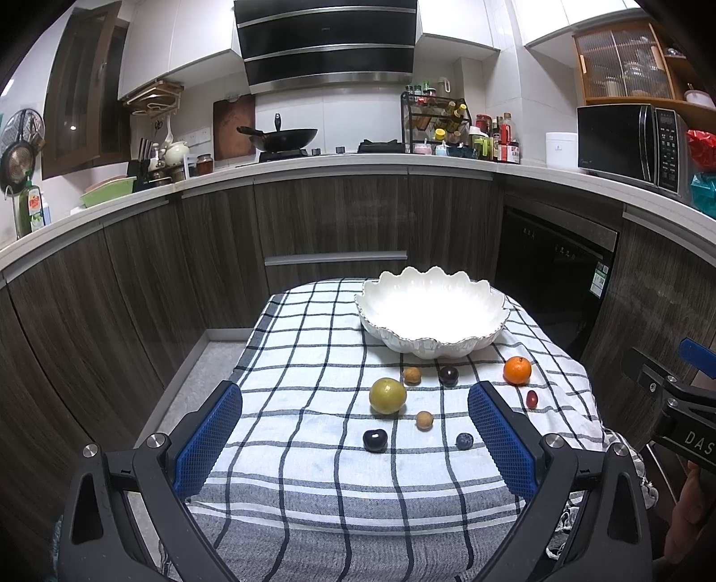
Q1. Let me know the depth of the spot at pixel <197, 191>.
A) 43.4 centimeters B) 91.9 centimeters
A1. B)

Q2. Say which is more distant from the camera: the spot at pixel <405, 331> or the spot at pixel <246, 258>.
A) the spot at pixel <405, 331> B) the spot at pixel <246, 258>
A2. B)

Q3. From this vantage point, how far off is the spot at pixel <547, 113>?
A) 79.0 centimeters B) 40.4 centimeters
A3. A)

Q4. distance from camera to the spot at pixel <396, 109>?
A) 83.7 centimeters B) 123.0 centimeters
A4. B)

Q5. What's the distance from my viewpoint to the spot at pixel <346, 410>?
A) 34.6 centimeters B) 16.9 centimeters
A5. A)

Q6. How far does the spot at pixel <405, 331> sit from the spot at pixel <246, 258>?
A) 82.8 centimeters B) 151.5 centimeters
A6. A)

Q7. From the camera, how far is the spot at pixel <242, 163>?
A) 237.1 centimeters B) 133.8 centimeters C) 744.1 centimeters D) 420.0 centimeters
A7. B)

